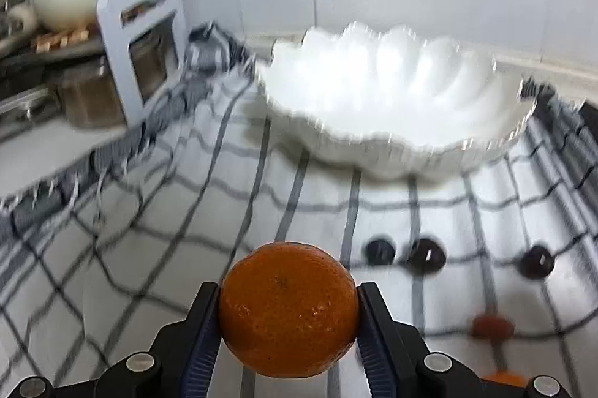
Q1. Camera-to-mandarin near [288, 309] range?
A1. approximately 9.7 cm

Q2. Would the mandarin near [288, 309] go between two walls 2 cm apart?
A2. no

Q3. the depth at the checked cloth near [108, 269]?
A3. approximately 25.7 cm

